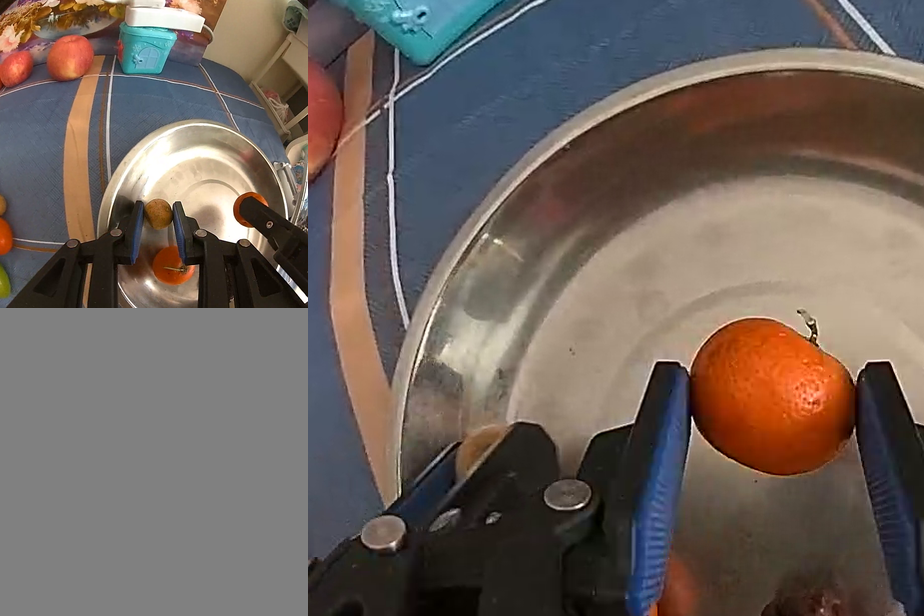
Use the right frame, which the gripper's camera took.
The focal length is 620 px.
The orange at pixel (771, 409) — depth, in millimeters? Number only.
114
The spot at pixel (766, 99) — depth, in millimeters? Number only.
162
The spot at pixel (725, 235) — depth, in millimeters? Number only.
184
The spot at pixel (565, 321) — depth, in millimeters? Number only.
208
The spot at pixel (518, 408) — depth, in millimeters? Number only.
209
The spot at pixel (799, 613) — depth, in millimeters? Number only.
134
